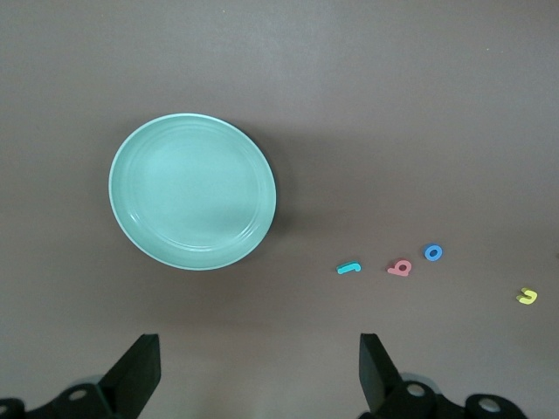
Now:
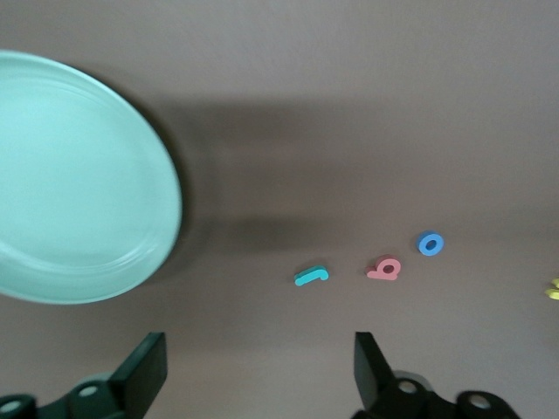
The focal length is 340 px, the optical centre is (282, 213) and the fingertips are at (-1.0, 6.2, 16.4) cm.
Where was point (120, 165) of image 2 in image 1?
[236, 175]
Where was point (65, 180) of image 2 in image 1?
[200, 186]
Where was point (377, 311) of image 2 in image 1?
[392, 300]
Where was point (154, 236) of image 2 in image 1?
[252, 224]
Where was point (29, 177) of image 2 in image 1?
[178, 184]
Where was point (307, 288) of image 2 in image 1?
[346, 277]
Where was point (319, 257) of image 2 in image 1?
[355, 253]
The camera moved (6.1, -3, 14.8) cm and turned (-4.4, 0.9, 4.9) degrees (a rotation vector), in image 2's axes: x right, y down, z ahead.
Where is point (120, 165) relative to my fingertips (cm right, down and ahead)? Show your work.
Same point in image 1: (236, 175)
Lens distortion: small
With the camera's turn undone = (236, 175) rotated by (4.4, -0.9, -4.9) degrees = (226, 153)
Disparity in x = 226 − 120 = 106 px
Pixels from centre = 226 − 282 = -56 px
Depth = (focal length × move right − pixels from centre × move ahead) ÷ disparity = (340 × 6.1 − (-56) × 14.8) ÷ 106 = (2074 − (-828.8)) ÷ 106 = 2902.8 ÷ 106 = 27.4 cm
Right of the camera = (x − centre x) × depth ÷ focal length = (120 − 282) × 27.4 ÷ 340 = -13.1 cm
Down from the camera = (y − centre y) × depth ÷ focal length = (165 − 213) × 27.4 ÷ 340 = -3.9 cm
From the fingertips = (right, down, depth) − fingertips = (-13.1, -3.9, 27.4) − (-1.0, 6.2, 16.4) = (-12.1, -10.1, 11.0) cm
Is that point where the fingertips would close? no
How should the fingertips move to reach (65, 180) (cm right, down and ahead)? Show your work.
Same point in image 1: (200, 186)
Lens distortion: small
With the camera's turn undone = (200, 186) rotated by (4.4, -0.9, -4.9) degrees = (190, 167)
Disparity in x = 190 − 65 = 125 px
Pixels from centre = 190 − 282 = -92 px
Depth = (focal length × move right − pixels from centre × move ahead) ÷ disparity = (340 × 6.1 − (-92) × 14.8) ÷ 125 = (2074 − (-1361.6)) ÷ 125 = 3435.6 ÷ 125 = 27.5 cm
Right of the camera ≈ -17.8 cm
Down from the camera ≈ -2.7 cm
From the fingertips = (right, down, depth) − fingertips = (-17.8, -2.7, 27.5) − (-1.0, 6.2, 16.4) = (-16.8, -8.9, 11.1) cm
Is that point where the fingertips would close? no
